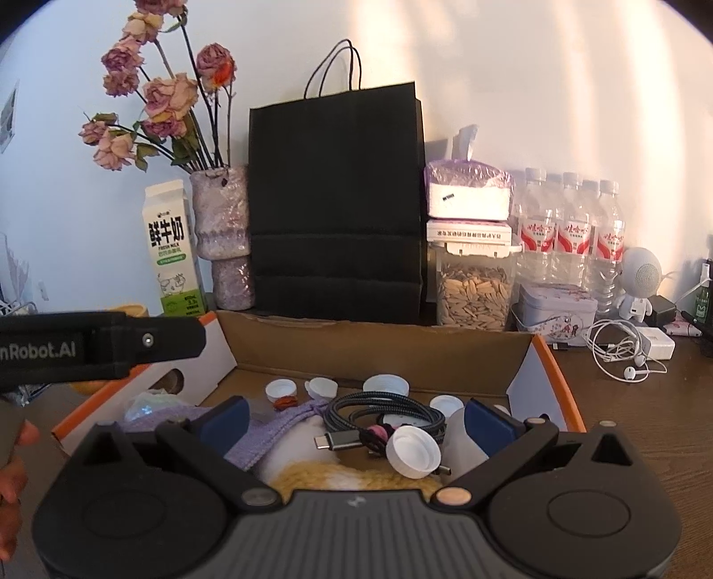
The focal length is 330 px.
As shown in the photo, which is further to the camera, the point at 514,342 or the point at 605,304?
the point at 605,304

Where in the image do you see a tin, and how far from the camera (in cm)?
[557, 314], 37.1 cm

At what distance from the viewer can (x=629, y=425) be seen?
230 millimetres

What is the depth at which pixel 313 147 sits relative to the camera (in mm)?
402

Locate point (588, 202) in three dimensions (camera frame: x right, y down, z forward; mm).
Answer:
(353, -182, 394)

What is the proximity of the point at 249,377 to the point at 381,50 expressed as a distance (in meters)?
0.53

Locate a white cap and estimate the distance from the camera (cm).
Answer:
(412, 452), 16.4 cm

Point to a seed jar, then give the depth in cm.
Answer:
[474,290], 40.5 cm

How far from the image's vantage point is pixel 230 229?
478 mm

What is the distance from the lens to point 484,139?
0.43m

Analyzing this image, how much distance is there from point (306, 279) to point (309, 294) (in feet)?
0.08

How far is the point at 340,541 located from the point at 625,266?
1.847 feet

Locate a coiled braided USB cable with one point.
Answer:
[379,412]

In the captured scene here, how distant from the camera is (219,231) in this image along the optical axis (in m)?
0.47

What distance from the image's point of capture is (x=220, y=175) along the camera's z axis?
438 mm

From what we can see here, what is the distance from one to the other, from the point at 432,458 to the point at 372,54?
56.4cm

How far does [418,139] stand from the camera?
0.35 metres

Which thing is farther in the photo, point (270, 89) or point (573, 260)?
point (270, 89)

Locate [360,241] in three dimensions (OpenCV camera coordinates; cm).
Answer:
(0.3, -10.6, 43.1)

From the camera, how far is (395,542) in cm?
4.4

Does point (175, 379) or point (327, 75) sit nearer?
point (175, 379)
